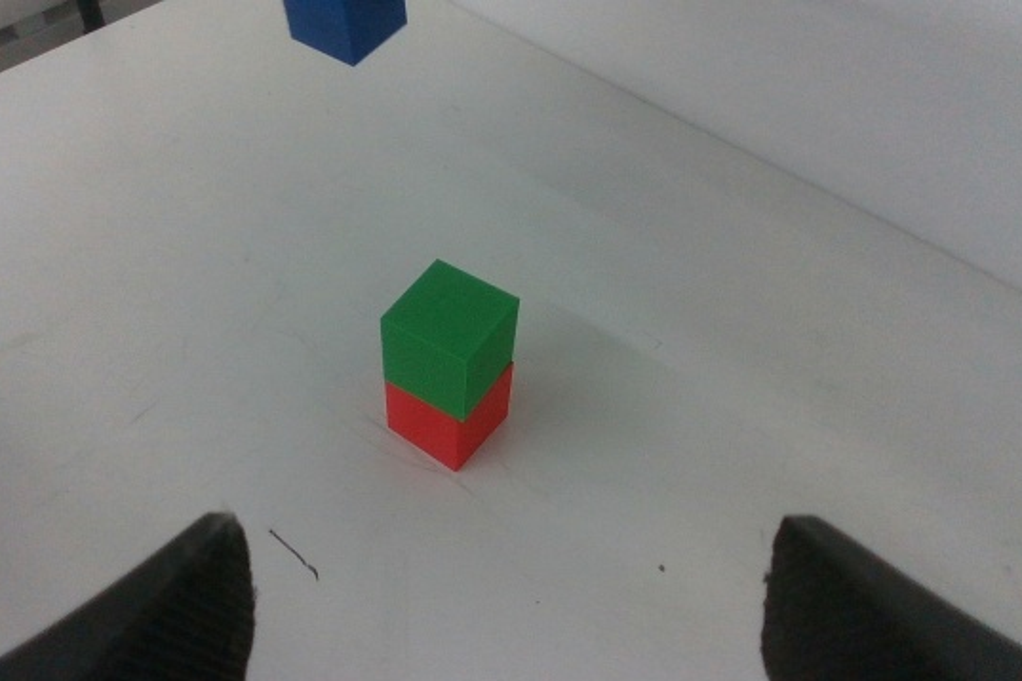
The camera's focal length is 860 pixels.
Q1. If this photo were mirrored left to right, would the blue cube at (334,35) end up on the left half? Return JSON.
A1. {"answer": "no"}

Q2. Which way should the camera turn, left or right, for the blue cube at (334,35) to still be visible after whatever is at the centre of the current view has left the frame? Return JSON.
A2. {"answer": "left"}

